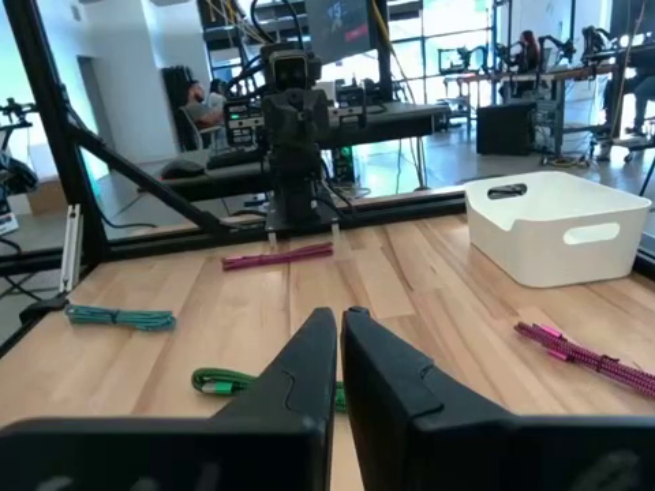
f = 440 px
<question>How far is the spot at (152, 149) away from the spot at (374, 289)? Answer in centimetres. Return JSON.</question>
<answer>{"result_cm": 506.1}</answer>
<question>At what distance from the camera does the spot at (152, 149) appear? Answer in centimetres. Return JSON.</question>
<answer>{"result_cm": 499.6}</answer>
<question>The spot at (528, 302) — depth? Answer in centimetres. Return JSON.</question>
<answer>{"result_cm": 47.3}</answer>
<question>95 centimeters: is the spot at (374, 289) farther than that from the camera? Return JSON.</question>
<answer>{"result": false}</answer>
